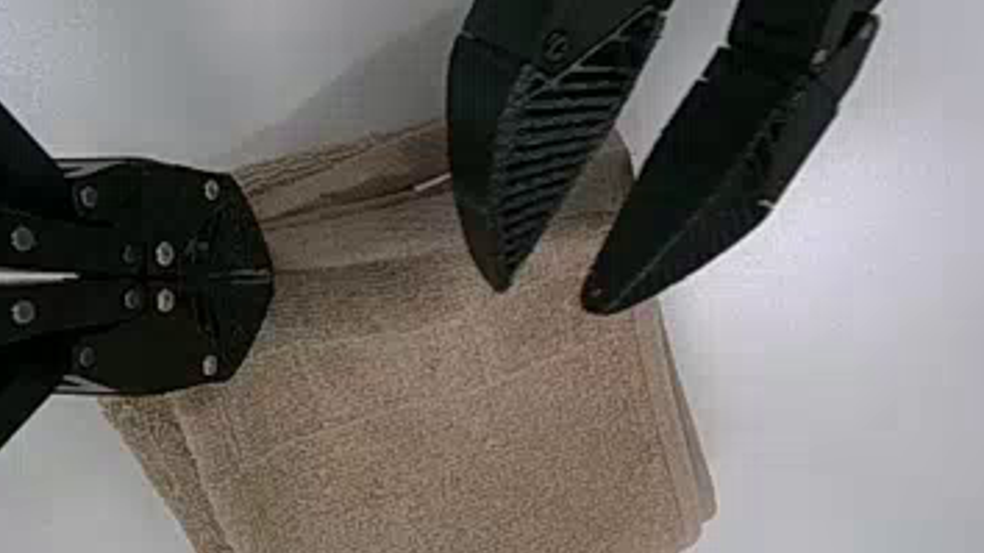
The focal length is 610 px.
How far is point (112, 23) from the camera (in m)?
0.175
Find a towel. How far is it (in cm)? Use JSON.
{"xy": [437, 457], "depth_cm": 22.3}
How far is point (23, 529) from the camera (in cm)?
21.2
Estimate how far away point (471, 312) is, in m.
0.210
